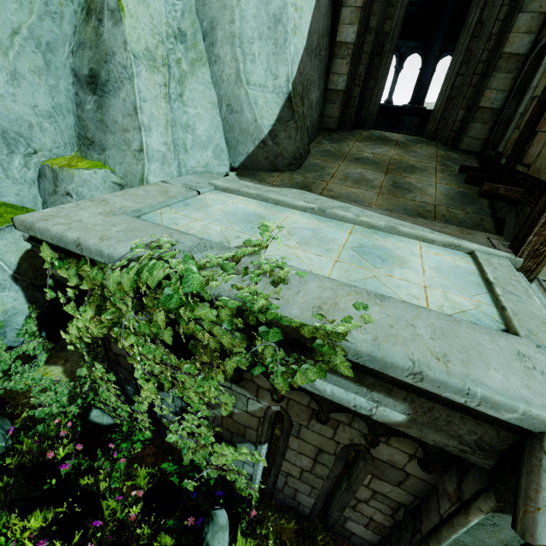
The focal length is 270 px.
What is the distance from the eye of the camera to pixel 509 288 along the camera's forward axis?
2959 millimetres

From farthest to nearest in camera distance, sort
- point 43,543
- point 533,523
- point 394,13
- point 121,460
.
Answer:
point 394,13 → point 121,460 → point 43,543 → point 533,523

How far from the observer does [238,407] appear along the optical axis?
3576 mm

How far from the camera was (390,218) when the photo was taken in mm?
4367

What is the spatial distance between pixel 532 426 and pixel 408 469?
1605 millimetres

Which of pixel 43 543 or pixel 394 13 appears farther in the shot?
pixel 394 13

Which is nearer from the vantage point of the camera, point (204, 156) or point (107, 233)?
point (107, 233)

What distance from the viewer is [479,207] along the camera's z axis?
4930 mm

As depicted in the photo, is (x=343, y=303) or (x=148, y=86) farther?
(x=148, y=86)

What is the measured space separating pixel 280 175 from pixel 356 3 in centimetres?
480

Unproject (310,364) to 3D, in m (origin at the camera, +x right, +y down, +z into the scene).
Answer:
(0.28, 0.70, 2.09)

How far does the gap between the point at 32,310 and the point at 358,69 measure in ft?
31.4

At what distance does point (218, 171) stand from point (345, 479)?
5.79 meters

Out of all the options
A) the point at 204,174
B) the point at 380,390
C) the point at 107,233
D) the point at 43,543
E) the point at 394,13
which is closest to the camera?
the point at 380,390

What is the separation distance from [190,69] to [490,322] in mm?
5824

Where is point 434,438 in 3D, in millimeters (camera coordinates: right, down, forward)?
(1299, 1333, 2193)

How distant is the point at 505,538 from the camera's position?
2195 millimetres

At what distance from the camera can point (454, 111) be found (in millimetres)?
6969

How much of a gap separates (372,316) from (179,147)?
4776 mm

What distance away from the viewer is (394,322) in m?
2.21

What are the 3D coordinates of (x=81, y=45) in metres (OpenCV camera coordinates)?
(-3.05, -3.62, 4.34)

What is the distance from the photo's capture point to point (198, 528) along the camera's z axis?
151 inches

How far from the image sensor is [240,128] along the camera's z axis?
212 inches
